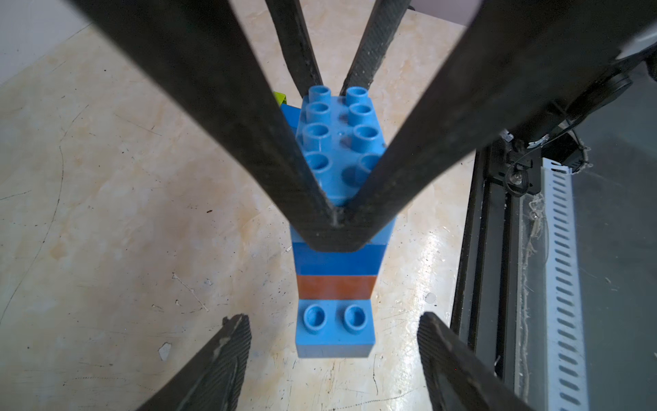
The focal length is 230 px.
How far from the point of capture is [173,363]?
0.217 m

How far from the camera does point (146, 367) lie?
214 millimetres

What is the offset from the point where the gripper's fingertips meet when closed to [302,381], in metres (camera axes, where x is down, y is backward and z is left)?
(0.112, -0.122, 0.027)

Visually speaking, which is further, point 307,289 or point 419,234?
point 419,234

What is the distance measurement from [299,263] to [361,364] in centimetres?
20.4

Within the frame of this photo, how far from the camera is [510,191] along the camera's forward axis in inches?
12.37

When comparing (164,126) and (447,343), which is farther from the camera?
(164,126)

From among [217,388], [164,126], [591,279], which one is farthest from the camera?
[164,126]

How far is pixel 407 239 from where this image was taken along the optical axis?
0.923 feet

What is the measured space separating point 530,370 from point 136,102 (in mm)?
584

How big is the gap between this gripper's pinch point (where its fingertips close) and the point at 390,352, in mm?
176

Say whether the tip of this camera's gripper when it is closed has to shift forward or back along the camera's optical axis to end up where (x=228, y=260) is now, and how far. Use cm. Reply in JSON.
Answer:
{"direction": "forward", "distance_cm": 16.3}

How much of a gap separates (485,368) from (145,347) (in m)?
0.285

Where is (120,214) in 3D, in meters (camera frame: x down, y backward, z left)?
(0.019, -0.273, 0.251)

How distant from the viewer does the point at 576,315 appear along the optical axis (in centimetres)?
25.0

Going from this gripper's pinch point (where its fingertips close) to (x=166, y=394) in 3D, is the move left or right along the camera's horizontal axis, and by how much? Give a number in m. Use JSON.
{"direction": "left", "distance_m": 0.041}

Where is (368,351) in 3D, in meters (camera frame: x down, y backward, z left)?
(0.057, -0.091, -0.015)

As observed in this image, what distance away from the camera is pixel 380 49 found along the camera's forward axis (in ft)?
0.329

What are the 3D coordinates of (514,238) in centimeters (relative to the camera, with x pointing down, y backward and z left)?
(4.8, -28.8, -23.1)

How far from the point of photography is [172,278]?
0.247 m

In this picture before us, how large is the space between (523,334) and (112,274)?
0.439 meters

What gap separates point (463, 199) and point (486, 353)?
0.545 ft

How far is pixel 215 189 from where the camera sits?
0.964 feet

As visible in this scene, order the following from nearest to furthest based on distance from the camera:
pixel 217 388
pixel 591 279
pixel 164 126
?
pixel 217 388, pixel 591 279, pixel 164 126

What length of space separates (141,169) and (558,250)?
21.10 inches

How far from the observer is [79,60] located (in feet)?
1.231

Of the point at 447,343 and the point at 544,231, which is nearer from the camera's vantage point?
the point at 447,343
